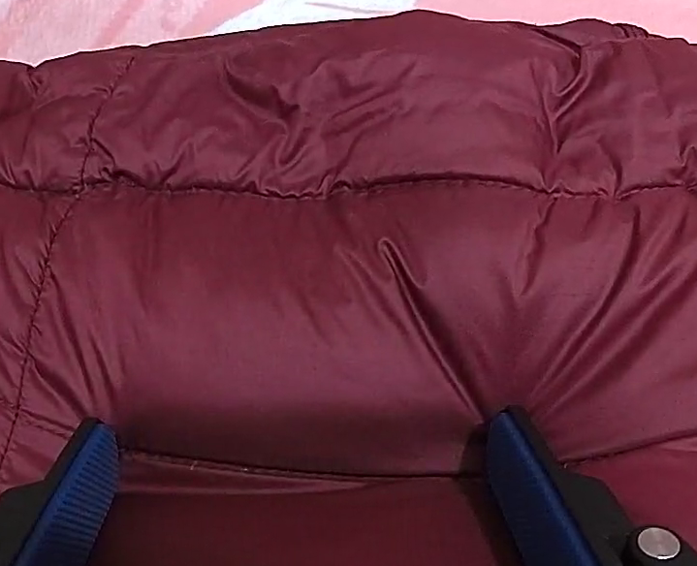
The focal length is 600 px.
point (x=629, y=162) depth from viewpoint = 13 centimeters
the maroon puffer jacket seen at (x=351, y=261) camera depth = 13 centimeters
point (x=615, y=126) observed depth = 14 centimeters
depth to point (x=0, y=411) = 11 centimeters
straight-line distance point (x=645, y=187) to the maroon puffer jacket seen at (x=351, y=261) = 7 centimeters
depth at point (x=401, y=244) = 13 centimeters
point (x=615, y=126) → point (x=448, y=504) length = 10 centimeters
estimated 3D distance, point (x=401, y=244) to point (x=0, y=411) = 10 centimeters
